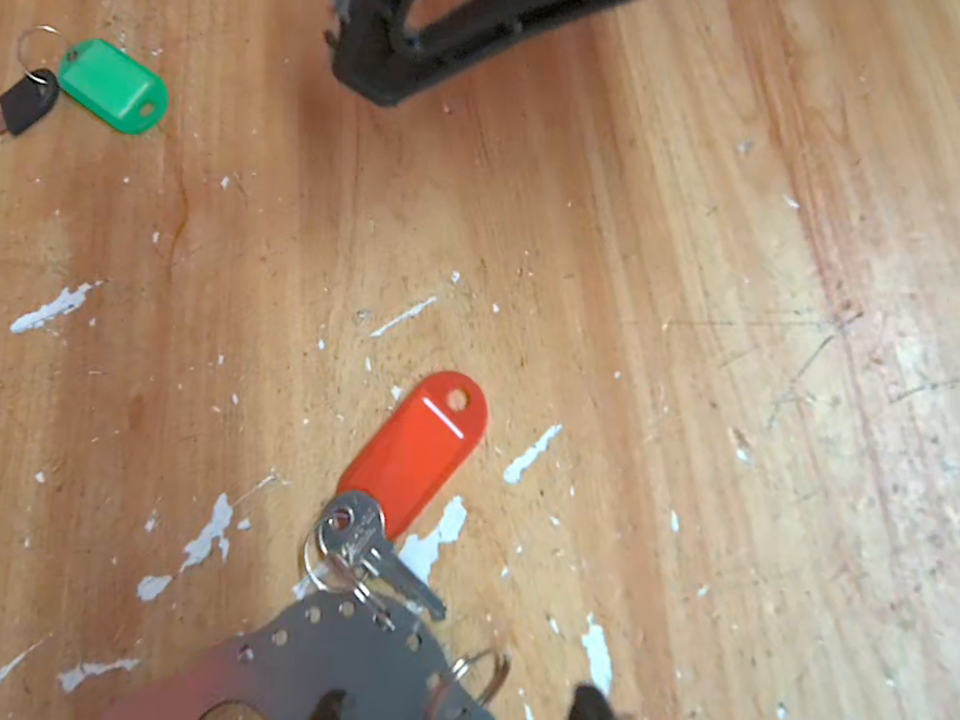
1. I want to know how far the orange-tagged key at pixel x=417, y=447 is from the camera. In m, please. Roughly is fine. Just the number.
0.19
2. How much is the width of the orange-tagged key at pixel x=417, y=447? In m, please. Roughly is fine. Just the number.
0.02
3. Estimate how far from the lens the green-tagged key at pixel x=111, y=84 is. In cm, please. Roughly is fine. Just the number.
25
